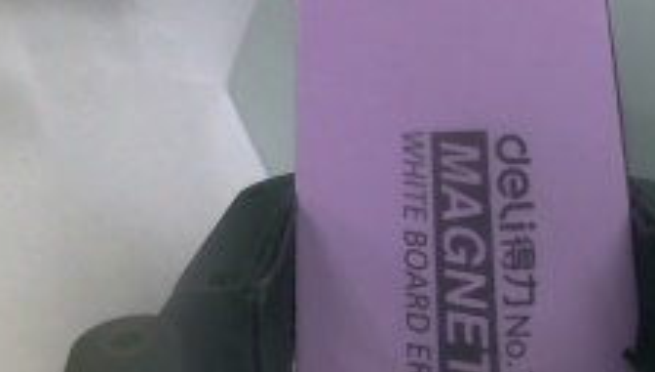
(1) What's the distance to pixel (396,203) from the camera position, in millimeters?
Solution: ~82 millimeters
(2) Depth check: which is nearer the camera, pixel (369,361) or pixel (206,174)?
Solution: pixel (369,361)
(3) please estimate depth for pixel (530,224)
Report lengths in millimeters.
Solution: ~79 millimeters
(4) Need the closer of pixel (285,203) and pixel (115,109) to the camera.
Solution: pixel (285,203)
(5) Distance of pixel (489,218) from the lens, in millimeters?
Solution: ~80 millimeters
